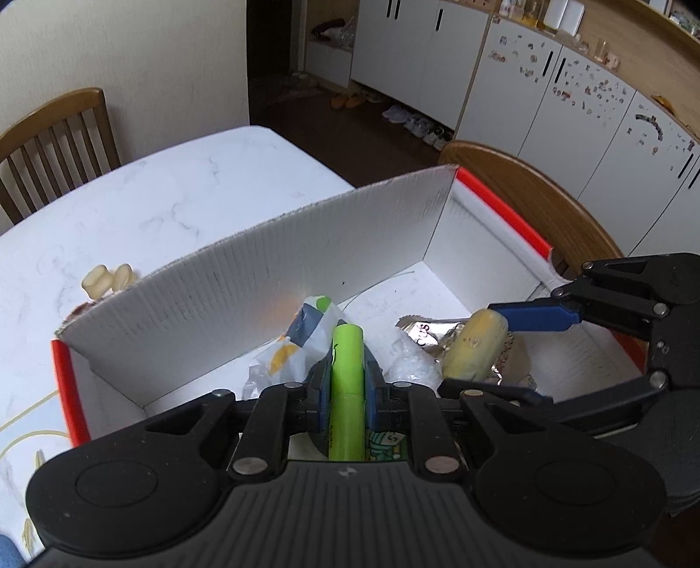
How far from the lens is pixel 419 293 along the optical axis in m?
0.283

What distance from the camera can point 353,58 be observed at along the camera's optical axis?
1.999 meters

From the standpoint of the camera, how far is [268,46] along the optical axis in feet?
7.173

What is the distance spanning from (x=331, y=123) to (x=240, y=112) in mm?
1070

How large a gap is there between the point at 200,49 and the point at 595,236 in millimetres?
1179

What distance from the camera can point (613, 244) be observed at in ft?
1.088

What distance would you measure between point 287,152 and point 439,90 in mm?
1746

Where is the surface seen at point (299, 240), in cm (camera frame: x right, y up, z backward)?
(-2.8, 2.9, -18.6)

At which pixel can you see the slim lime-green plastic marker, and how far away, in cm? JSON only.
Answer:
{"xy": [347, 385], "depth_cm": 14.2}

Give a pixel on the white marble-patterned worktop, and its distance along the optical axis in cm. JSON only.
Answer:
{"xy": [175, 197], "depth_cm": 33.0}

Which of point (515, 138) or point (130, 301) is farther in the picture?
point (515, 138)

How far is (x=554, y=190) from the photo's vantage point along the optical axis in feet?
1.260

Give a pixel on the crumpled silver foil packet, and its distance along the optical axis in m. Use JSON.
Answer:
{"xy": [431, 334], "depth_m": 0.212}

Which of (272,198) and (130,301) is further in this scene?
(272,198)

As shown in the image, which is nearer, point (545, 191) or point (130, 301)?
point (130, 301)

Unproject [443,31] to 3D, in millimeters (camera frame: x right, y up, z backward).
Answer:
(552, 1482, -1376)

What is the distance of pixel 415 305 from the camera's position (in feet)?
0.906

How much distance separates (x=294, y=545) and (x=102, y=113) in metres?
1.065

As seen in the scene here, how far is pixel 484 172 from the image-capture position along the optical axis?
0.446 metres

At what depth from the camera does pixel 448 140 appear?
1.850 m
